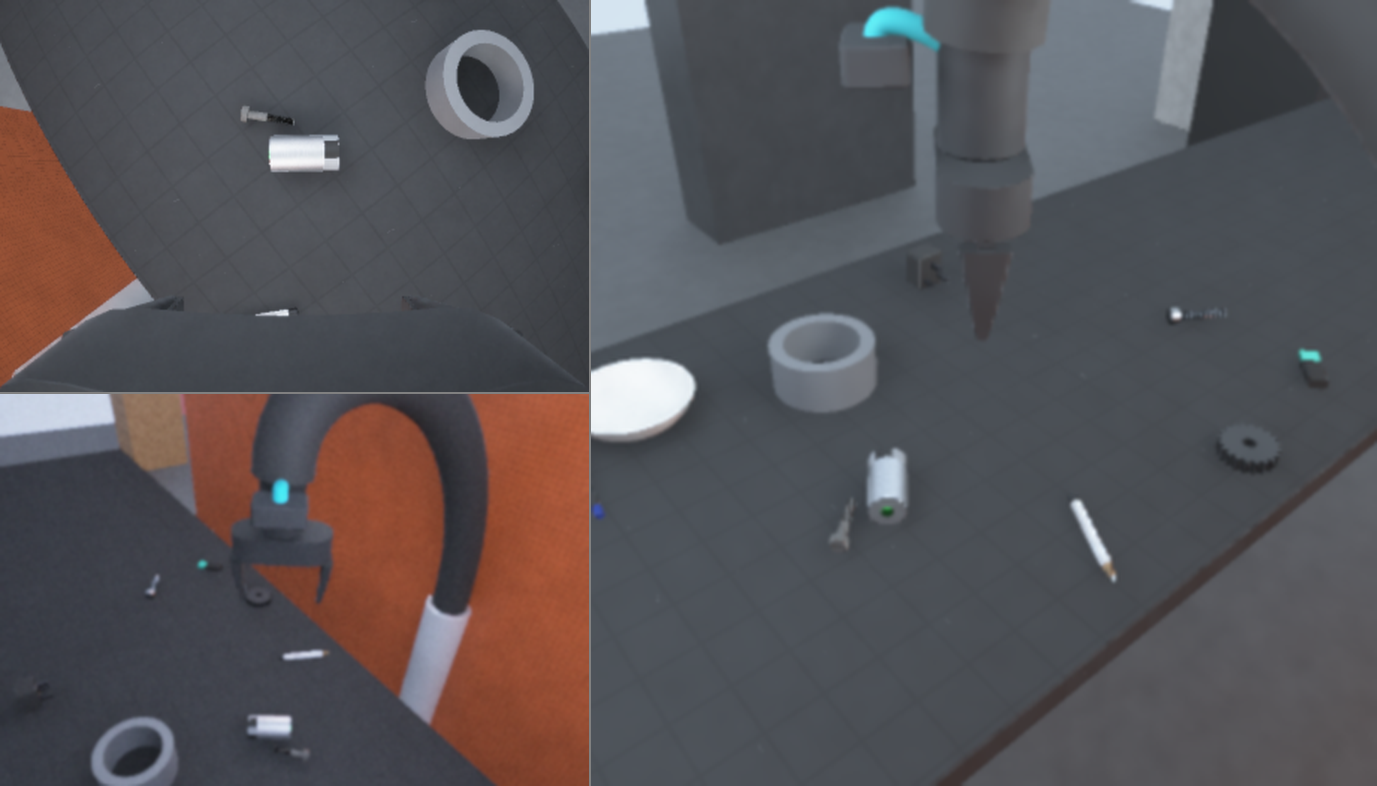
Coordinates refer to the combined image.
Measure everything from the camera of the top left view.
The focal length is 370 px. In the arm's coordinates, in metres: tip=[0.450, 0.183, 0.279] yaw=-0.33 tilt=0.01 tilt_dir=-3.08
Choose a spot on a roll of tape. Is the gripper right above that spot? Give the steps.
Roll of tape: pixel (504, 74)
Going straight down, the gripper lands at: (293, 225)
Error right in the picture ≈ 0.218 m
Error up in the picture ≈ 0.153 m
Picture right, in the arm's axes = (cos(yaw), sin(yaw)) = (cos(-0.33), sin(-0.33)) = (0.946, -0.324)
Picture up, in the arm's axes = (-sin(yaw), cos(yaw)) = (0.324, 0.946)
Move = error right × picture right + error up × picture up = 0.218 × (0.946, -0.324) + 0.153 × (0.324, 0.946) = (0.256, 0.074) m
New position = tip + move = (0.450, 0.183) + (0.256, 0.074) = (0.706, 0.257) m
Distance to move = √(0.256² + 0.074²) = 0.266 m
Lined up (within 0.02 m)? 0.266 ≥ 0.02, so no
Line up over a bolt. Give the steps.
Bolt: pixel (264, 117)
Going straight down, the gripper lands at: (293, 225)
Error right in the picture ≈ -0.028 m
Error up in the picture ≈ 0.103 m
Picture right, in the arm's axes = (cos(yaw), sin(yaw)) = (cos(-0.33), sin(-0.33)) = (0.946, -0.324)
Picture up, in the arm's axes = (-sin(yaw), cos(yaw)) = (0.324, 0.946)
Move = error right × picture right + error up × picture up = -0.028 × (0.946, -0.324) + 0.103 × (0.324, 0.946) = (0.007, 0.107) m
New position = tip + move = (0.450, 0.183) + (0.007, 0.107) = (0.457, 0.290) m
Distance to move = √(0.007² + 0.107²) = 0.107 m
Lined up before moving (within 0.02 m)? 0.107 ≥ 0.02, so no
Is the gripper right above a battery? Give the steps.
Battery: pixel (304, 153)
Going straight down, the gripper lands at: (293, 225)
Error right in the picture ≈ 0.009 m
Error up in the picture ≈ 0.069 m
Picture right, in the arm's axes = (cos(yaw), sin(yaw)) = (cos(-0.33), sin(-0.33)) = (0.946, -0.324)
Picture up, in the arm's axes = (-sin(yaw), cos(yaw)) = (0.324, 0.946)
Move = error right × picture right + error up × picture up = 0.009 × (0.946, -0.324) + 0.069 × (0.324, 0.946) = (0.031, 0.062) m
New position = tip + move = (0.450, 0.183) + (0.031, 0.062) = (0.481, 0.245) m
Distance to move = √(0.031² + 0.062²) = 0.069 m
Lined up (within 0.02 m)? 0.069 ≥ 0.02, so no
